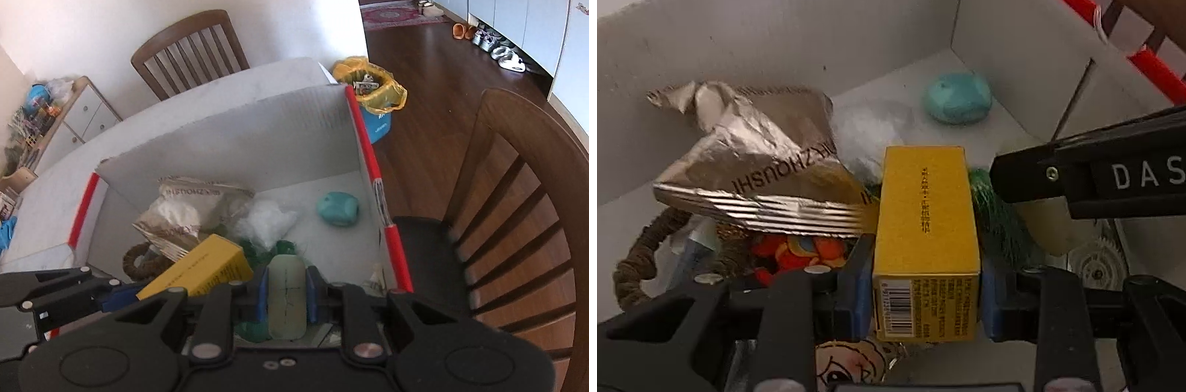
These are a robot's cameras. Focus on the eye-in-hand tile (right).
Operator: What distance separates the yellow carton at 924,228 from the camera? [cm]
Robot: Estimated at 13.9 cm.
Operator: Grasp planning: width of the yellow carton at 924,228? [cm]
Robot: I'd put it at 2.8 cm.
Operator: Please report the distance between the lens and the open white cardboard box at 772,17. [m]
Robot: It's about 0.229 m away.
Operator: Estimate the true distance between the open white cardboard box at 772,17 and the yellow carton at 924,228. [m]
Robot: They're about 0.142 m apart.
